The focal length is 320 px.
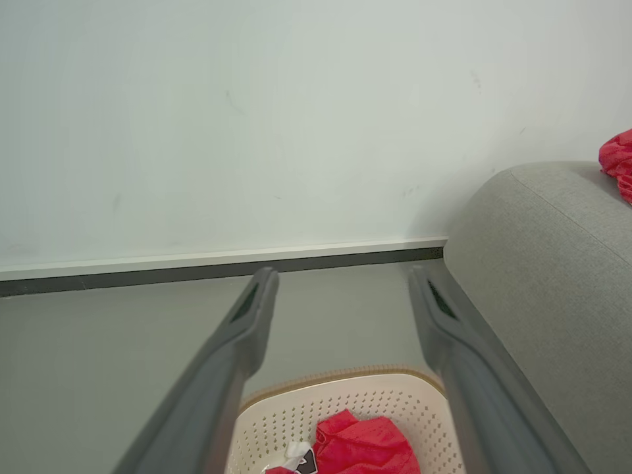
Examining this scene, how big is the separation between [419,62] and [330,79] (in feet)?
0.518

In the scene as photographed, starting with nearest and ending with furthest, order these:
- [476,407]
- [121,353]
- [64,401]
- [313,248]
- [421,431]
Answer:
[476,407]
[421,431]
[64,401]
[121,353]
[313,248]

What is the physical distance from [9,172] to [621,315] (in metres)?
0.880

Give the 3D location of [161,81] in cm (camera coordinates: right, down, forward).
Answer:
(-22.5, -22.7, 48.6)

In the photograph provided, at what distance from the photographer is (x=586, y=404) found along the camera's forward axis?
0.375 metres

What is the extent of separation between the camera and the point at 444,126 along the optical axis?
627 mm

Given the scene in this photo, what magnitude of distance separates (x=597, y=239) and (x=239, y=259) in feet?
2.046

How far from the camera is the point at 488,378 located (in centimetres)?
6.2

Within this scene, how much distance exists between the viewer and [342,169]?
639mm

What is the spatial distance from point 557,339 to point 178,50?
0.669 meters

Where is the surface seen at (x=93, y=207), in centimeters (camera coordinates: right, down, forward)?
(-38.9, -5.1, 57.9)

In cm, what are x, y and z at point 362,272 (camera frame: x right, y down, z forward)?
(11.6, 8.7, 78.8)

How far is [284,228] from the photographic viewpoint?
2.287ft

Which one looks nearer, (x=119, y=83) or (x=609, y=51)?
(x=119, y=83)

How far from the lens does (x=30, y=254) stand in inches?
23.87

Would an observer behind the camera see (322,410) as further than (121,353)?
No

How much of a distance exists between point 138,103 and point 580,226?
66.4 centimetres

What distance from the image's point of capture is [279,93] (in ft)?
1.737

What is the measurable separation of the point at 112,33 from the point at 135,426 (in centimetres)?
55.3

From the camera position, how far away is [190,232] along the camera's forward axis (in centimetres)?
65.4

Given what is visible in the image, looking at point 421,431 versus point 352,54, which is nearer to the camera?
point 421,431

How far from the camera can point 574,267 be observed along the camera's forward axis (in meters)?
0.405

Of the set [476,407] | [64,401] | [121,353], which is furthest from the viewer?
[121,353]
